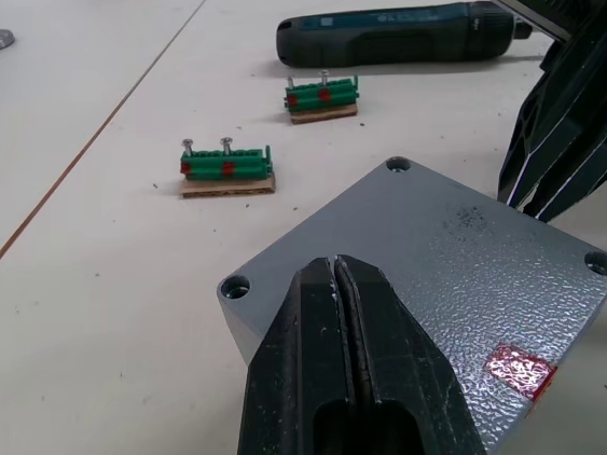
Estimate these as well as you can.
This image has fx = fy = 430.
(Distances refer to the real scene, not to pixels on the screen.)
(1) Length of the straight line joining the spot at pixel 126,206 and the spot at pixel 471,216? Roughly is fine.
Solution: 18 centimeters
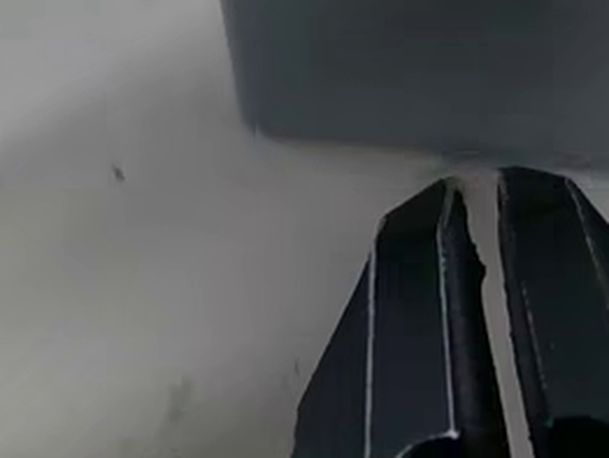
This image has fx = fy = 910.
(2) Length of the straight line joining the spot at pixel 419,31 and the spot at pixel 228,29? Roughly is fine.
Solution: 2 centimeters
